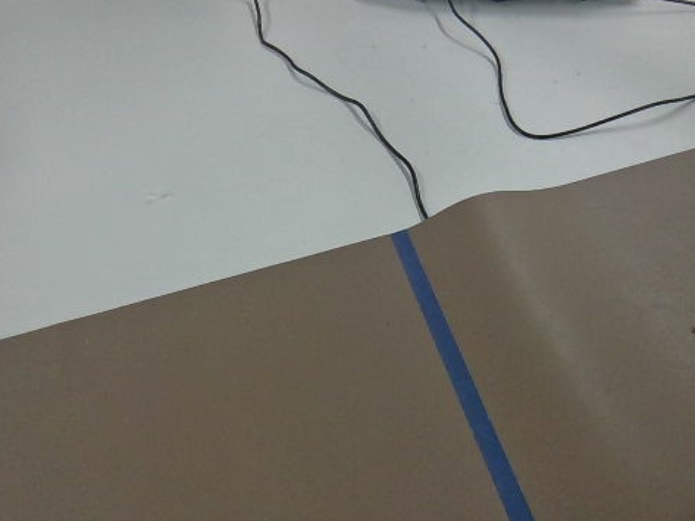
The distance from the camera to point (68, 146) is sixty-five centimetres.
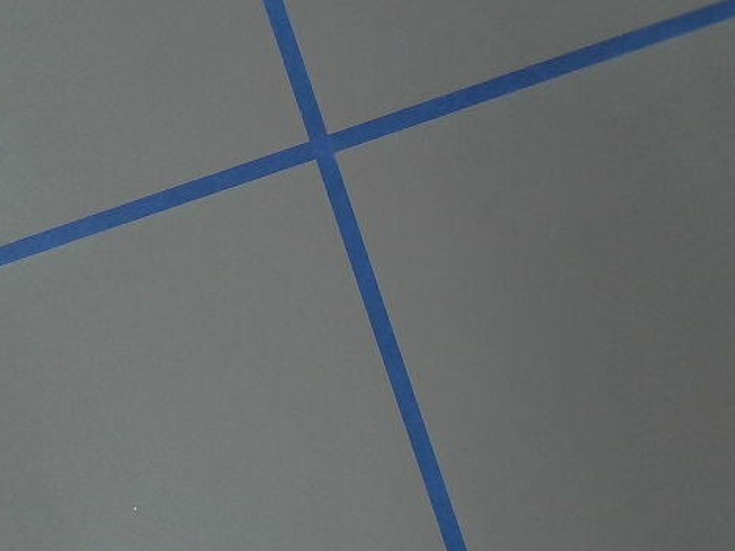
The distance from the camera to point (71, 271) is thirty-eight centimetres.
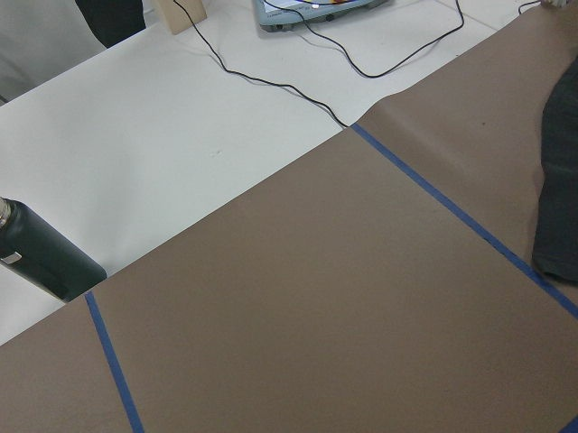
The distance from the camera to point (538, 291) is forty-one centimetres.
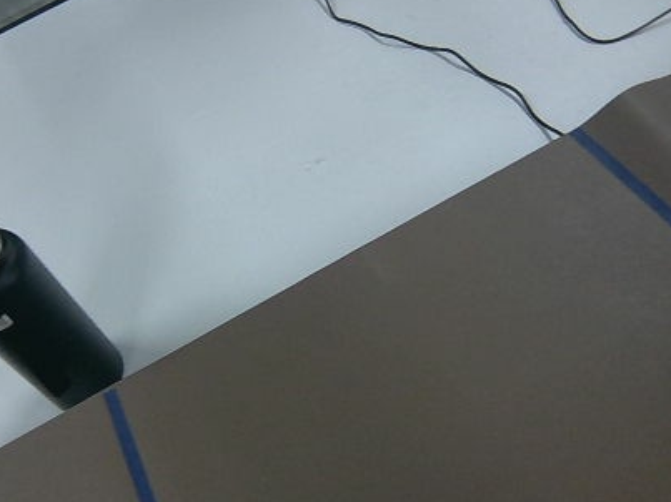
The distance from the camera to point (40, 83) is ninety-six centimetres.
